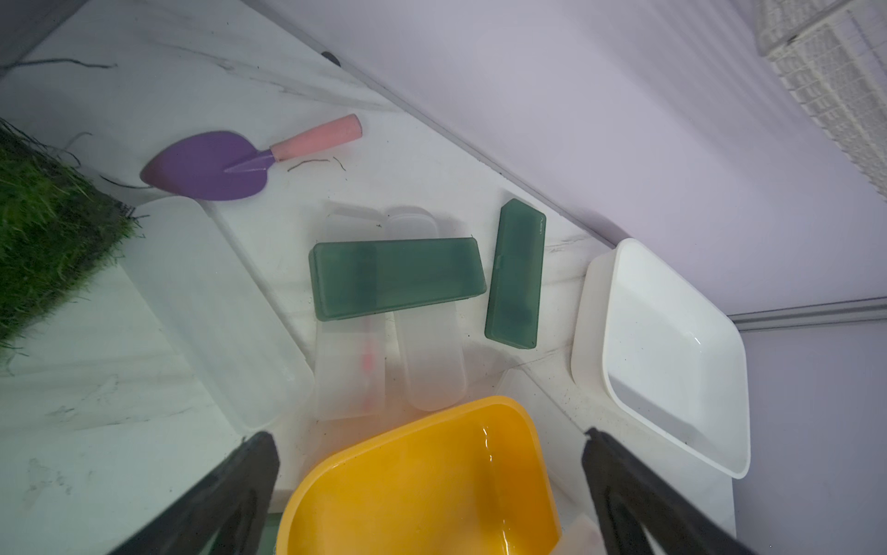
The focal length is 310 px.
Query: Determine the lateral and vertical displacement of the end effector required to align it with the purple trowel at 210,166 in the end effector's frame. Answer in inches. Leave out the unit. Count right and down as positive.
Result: (-8.9, -1.4)
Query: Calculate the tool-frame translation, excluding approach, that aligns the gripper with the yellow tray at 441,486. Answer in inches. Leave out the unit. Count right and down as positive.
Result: (0.2, 10.0)
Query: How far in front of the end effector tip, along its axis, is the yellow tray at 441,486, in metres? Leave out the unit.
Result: 0.138
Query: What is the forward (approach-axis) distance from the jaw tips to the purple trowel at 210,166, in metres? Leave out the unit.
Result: 0.261
